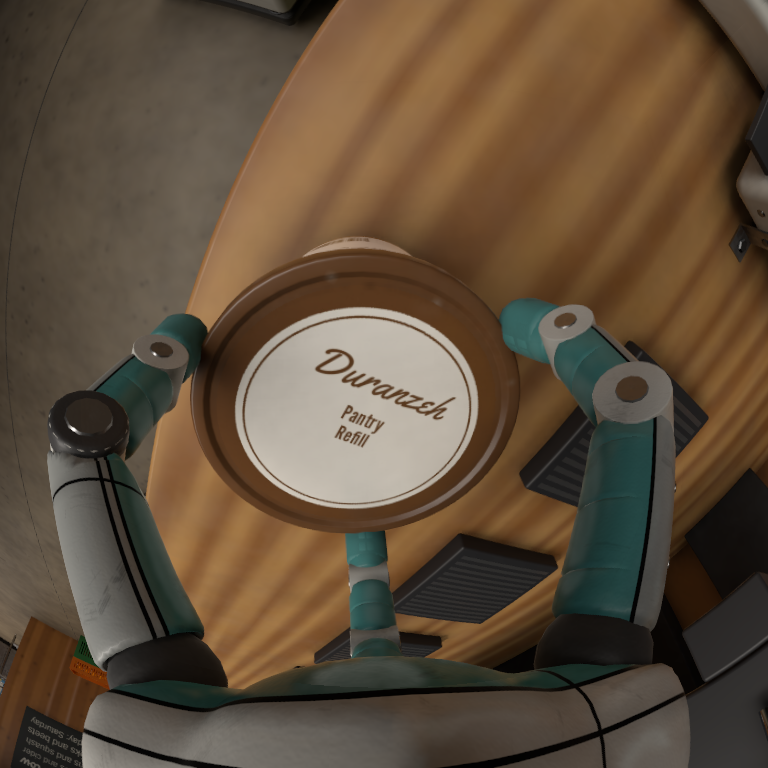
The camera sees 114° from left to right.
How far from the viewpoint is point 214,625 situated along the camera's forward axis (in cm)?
44.2

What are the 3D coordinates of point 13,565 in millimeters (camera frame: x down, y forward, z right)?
(1635, 2048, -3337)

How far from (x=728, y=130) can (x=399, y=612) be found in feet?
1.815

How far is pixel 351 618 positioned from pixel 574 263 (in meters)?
0.230

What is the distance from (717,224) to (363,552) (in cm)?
32.8

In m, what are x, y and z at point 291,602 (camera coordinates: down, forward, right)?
(0.259, 0.400, -0.110)

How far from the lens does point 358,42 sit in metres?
0.146

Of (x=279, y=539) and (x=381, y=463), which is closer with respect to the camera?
(x=381, y=463)

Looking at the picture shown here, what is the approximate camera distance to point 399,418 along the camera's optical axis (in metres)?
0.131

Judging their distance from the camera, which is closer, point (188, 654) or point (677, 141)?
point (188, 654)

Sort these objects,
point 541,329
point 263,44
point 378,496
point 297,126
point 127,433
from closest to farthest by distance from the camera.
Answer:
1. point 127,433
2. point 541,329
3. point 378,496
4. point 297,126
5. point 263,44

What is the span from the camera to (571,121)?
0.557 feet

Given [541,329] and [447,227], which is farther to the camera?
[447,227]

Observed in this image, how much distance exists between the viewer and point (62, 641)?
2.769 m

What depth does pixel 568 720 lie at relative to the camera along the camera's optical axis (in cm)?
2.4

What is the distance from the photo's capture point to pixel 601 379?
74 millimetres

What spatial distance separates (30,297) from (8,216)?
0.335 m

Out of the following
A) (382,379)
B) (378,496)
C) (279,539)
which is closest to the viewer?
(382,379)

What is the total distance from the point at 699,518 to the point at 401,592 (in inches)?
16.95

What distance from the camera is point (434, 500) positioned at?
15.4cm

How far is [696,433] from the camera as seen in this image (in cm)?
27.7

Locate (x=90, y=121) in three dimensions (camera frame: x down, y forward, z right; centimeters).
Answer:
(-81.7, 75.5, -91.3)

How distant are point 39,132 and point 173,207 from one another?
660 millimetres
